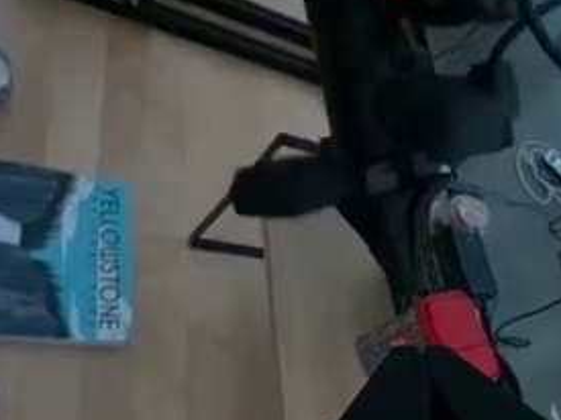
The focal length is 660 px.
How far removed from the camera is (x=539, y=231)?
2.223 meters

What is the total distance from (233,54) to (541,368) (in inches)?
61.05

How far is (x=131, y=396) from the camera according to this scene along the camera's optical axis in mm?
532

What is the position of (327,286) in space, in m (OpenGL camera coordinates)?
(0.036, -0.057, -0.490)

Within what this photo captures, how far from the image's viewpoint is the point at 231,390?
0.574 meters

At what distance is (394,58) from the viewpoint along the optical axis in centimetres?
37.6

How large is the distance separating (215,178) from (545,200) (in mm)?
1940

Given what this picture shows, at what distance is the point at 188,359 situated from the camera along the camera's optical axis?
57.1 cm

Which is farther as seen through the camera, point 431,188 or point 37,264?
point 37,264

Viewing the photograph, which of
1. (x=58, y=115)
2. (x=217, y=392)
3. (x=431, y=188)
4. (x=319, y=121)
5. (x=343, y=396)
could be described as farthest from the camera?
(x=319, y=121)

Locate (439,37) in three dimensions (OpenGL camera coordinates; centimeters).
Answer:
(8.7, 9.4, -36.2)

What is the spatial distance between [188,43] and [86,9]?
4.15 inches

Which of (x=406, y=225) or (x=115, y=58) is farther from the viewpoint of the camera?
(x=115, y=58)

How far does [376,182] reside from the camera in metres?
0.379

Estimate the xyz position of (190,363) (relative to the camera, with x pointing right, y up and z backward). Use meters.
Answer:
(-0.075, -0.131, -0.569)

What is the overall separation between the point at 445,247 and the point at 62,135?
35.6 cm

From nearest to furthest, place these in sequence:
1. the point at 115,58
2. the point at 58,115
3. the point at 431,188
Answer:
the point at 431,188 < the point at 58,115 < the point at 115,58

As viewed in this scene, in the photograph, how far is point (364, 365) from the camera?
0.470 m

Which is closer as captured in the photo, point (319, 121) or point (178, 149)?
point (178, 149)

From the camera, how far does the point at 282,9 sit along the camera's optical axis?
0.847m

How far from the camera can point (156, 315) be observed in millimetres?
577

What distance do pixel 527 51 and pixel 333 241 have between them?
2601 mm

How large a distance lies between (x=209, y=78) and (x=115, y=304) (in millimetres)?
293
